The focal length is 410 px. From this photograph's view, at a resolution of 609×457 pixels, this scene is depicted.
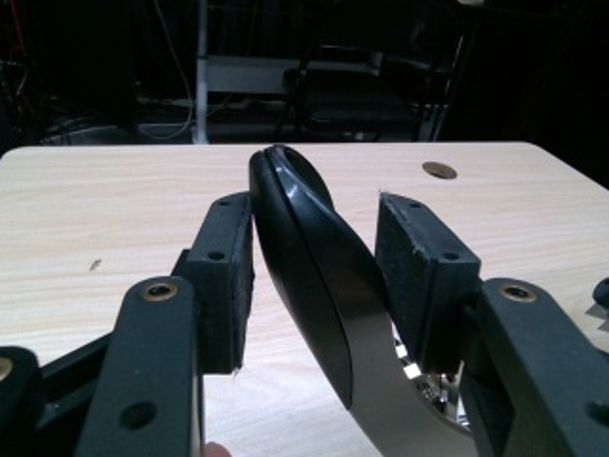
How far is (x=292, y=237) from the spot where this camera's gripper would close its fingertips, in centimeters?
2.4

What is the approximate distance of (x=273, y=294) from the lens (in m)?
0.35

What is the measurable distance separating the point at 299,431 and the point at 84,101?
1841mm

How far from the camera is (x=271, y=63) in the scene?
5.744ft

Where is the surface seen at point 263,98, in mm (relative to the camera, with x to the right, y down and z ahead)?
(-223, -704, 2225)

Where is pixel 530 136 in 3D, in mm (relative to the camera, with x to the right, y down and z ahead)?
(788, -323, 1468)

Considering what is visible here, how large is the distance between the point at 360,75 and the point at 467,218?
48.26 inches

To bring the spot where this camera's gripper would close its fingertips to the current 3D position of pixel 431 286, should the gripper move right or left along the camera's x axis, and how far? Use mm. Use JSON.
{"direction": "right", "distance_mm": 19}

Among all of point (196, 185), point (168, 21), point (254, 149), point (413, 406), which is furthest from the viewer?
point (168, 21)

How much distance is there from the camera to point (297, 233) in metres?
0.09

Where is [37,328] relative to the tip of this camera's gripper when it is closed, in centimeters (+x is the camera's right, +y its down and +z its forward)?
(-19.9, 7.0, 17.8)

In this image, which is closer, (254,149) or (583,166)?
(254,149)

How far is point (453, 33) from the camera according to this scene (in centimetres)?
125.3

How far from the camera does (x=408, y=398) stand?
112mm

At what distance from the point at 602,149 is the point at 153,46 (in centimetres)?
179.8

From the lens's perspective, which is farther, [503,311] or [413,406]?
[413,406]

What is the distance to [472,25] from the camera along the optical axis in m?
1.31

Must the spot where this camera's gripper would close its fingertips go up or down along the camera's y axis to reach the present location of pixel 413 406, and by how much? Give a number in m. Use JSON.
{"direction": "down", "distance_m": 0.047}

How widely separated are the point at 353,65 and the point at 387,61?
145 mm

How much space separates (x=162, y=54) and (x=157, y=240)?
1.80 metres

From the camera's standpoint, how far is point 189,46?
1890mm

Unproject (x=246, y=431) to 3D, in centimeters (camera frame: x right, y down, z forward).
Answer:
(-3.7, 12.8, 25.8)

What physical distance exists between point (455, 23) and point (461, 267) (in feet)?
4.41

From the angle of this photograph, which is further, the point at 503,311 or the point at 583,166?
the point at 583,166

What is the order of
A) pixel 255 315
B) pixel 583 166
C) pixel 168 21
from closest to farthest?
pixel 255 315
pixel 583 166
pixel 168 21

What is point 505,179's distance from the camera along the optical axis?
0.60 meters

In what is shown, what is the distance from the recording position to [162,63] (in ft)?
6.30
